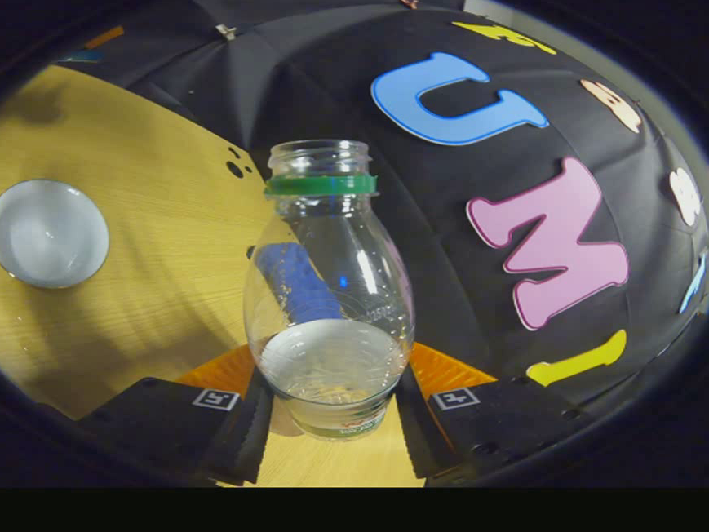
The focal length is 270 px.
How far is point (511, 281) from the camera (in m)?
0.457
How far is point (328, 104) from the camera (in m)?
0.576
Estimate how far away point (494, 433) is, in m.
0.050
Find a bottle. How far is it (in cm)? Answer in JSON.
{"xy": [330, 314], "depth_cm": 8.3}
